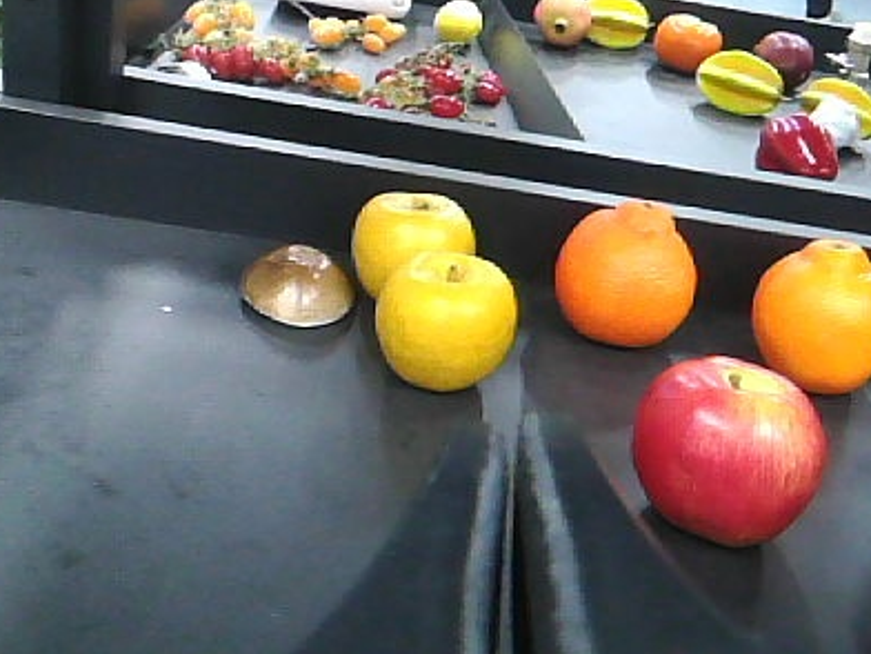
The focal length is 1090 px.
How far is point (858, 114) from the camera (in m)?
1.24
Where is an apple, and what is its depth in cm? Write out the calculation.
Position in the image: (727, 437)
Edges: (637, 413), (818, 486)
Apparent size = sqrt((818 - 637)^2 + (486 - 413)^2) = 195 px
Actual size: about 9.5 cm
Distance = focal length * actual size / apparent size = 1090 * 9.5 / 195 = 53.1 cm
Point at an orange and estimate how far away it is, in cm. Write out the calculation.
Position in the image: (827, 319)
Edges: (787, 256), (862, 384)
Apparent size = sqrt((862 - 787)^2 + (384 - 256)^2) = 148 px
Actual size: about 9.6 cm
Distance = focal length * actual size / apparent size = 1090 * 9.6 / 148 = 70.7 cm
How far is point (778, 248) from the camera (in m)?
0.80
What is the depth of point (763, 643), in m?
0.50
